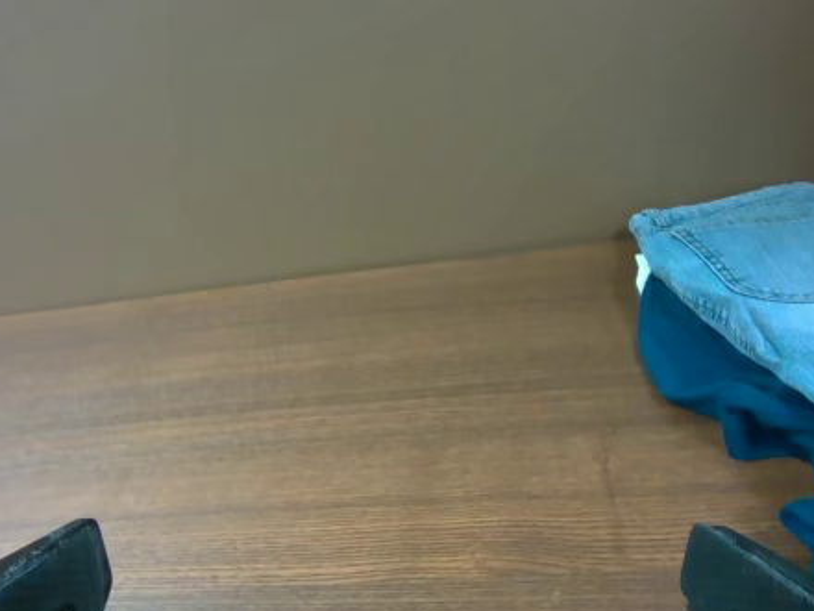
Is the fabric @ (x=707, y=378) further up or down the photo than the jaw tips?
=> up
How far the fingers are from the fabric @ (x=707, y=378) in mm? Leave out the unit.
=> 338
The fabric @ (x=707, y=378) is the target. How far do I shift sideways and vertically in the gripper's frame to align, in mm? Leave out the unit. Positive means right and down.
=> (186, 111)
